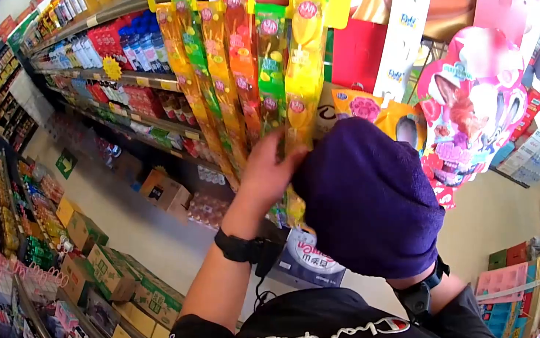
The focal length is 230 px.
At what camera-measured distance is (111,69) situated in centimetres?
74.3

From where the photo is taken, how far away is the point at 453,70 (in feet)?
0.56

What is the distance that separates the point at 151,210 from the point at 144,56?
1099mm

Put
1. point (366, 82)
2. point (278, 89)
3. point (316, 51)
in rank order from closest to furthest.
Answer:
1. point (316, 51)
2. point (366, 82)
3. point (278, 89)

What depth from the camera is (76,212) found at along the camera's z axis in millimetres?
1379

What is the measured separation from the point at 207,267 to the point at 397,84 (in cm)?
36.4

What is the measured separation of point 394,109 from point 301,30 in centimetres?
15.9

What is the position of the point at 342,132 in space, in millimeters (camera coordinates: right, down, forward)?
(75, -38, 223)

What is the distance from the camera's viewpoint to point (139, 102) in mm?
933

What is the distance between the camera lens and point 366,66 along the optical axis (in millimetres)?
266

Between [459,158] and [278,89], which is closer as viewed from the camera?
[459,158]

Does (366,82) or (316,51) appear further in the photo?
(366,82)

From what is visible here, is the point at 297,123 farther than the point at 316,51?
Yes

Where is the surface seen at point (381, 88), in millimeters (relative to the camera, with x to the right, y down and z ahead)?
(144, -103, 252)

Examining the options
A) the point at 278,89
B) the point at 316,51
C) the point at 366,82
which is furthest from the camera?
the point at 278,89

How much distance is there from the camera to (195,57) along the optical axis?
32.7cm

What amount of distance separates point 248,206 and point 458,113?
301 mm

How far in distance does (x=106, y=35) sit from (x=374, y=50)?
91.6cm

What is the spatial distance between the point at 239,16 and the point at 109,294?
1528mm

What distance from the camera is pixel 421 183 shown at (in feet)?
0.55

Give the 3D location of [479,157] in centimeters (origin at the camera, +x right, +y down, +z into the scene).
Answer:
(29.6, -1.3, 21.6)

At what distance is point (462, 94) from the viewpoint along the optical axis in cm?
17.7

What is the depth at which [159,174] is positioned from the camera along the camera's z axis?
1399 mm
